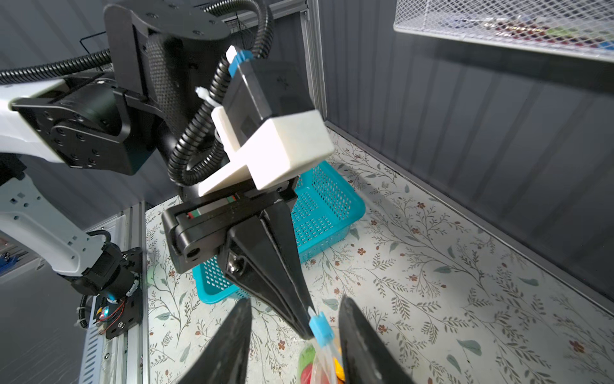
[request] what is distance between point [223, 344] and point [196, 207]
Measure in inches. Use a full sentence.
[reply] The real-world distance between point [223, 344] and point [196, 207] is approximately 3.4 in.
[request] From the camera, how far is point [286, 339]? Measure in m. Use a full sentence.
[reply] The z-distance from the camera to point [286, 339] is 0.396 m.
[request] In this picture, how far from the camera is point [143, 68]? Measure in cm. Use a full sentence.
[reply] Relative to the camera, point [143, 68] sits at a depth of 14.7 cm.
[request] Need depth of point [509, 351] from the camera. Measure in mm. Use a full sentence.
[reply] Point [509, 351] lies at roughly 331 mm from the camera.
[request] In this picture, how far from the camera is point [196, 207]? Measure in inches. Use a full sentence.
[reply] From where the picture was taken, point [196, 207] is about 5.3 in away.
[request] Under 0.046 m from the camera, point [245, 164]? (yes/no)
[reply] No.
